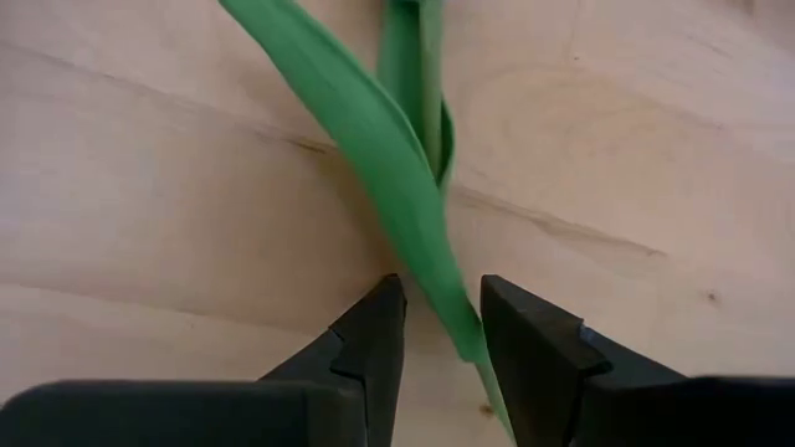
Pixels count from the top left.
Horizontal alignment with the green leaf seen at [373, 137] requires moving which way, left or right?
left
In its own camera frame, must the tool tip rise or drop to point straight at the green leaf seen at [373, 137]?
up
Estimate how far from the lens the green leaf seen at [373, 137] is. Report lengths in cm.
roughly 9 cm
